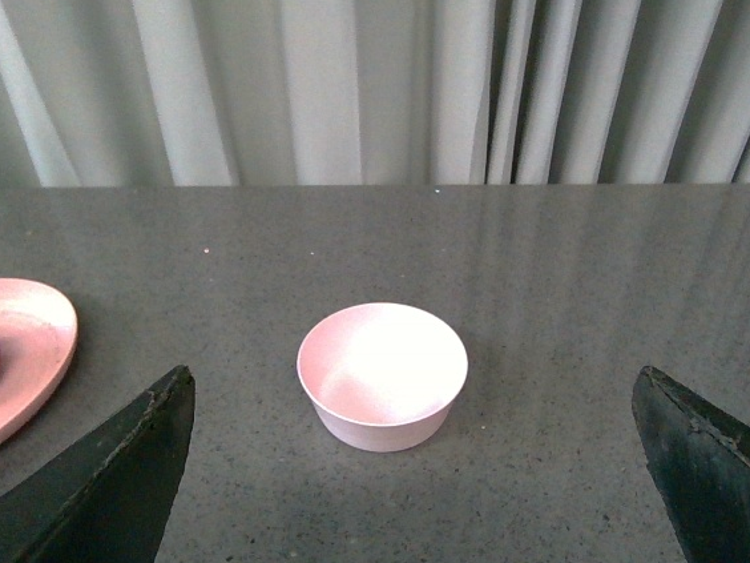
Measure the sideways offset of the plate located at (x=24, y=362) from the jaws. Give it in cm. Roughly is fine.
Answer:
29cm left
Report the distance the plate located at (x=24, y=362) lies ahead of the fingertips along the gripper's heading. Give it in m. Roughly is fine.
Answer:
Approximately 0.25m
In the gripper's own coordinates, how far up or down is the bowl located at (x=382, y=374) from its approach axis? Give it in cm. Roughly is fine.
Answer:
22cm down
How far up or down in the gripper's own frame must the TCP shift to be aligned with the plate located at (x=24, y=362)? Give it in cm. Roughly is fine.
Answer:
21cm down
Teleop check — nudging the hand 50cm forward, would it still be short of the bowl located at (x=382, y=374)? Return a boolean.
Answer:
False
